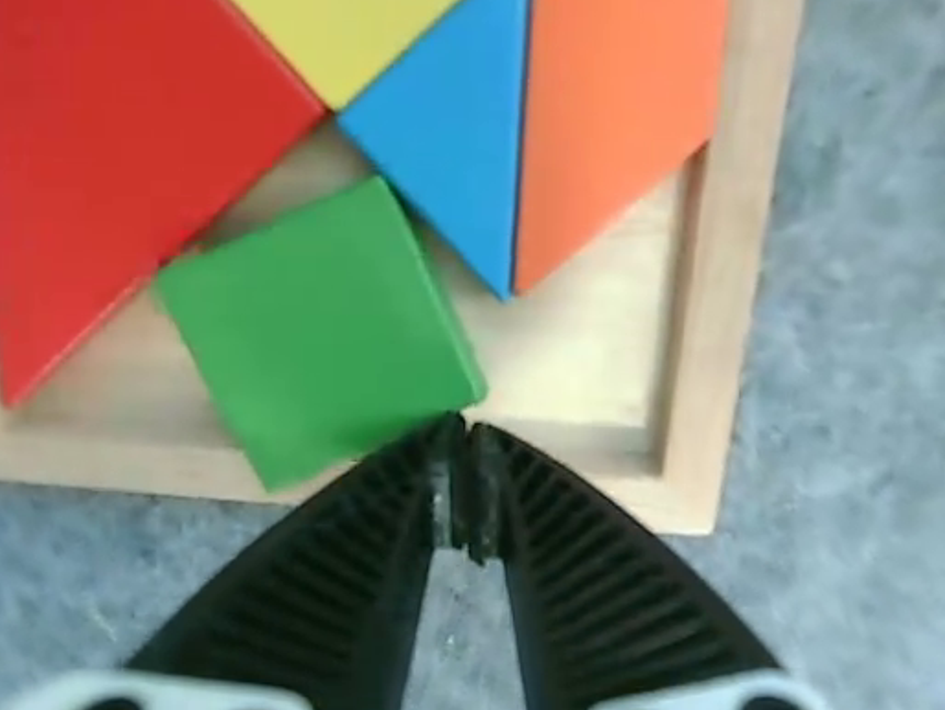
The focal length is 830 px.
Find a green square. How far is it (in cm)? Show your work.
Pixel: (311, 330)
Opposite edges: (207, 386), (437, 280)
Span in the image = sqrt((437 - 207)^2 + (386 - 280)^2) = 253 px
Real span: about 3.7 cm
Depth = focal length * real span / span in the image = 830 * 3.7 / 253 = 12.1 cm
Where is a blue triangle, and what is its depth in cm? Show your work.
Pixel: (458, 140)
Opposite edges: (347, 109), (523, 120)
Span in the image = sqrt((523 - 347)^2 + (120 - 109)^2) = 176 px
Real span: about 2.3 cm
Depth = focal length * real span / span in the image = 830 * 2.3 / 176 = 10.8 cm
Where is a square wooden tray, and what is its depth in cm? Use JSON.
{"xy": [738, 212], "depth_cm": 11.5}
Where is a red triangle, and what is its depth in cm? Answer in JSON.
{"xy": [91, 120], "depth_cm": 11.0}
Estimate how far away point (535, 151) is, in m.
0.111
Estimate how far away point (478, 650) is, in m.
0.147
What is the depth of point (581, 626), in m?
0.086
